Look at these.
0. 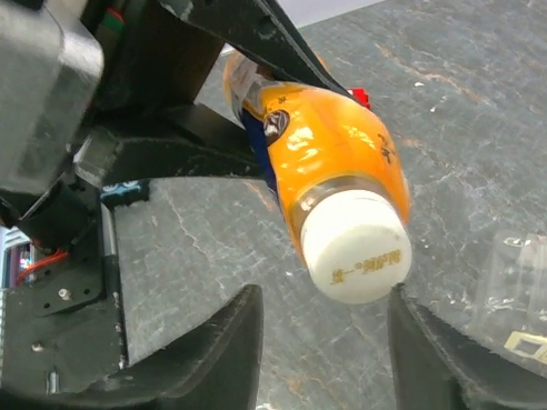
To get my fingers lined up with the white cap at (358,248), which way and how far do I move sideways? Right: 0.9 cm
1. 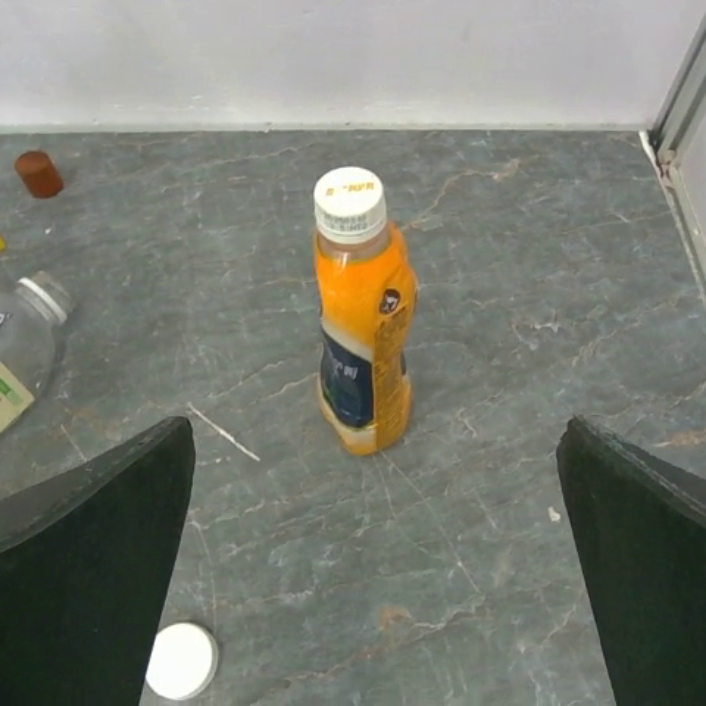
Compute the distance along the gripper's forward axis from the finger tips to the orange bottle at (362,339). 11.6 cm
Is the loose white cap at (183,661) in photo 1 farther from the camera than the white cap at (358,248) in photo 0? Yes
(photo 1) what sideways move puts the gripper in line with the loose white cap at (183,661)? Left: 11.1 cm
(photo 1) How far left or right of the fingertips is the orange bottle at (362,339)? Left: 0.8 cm
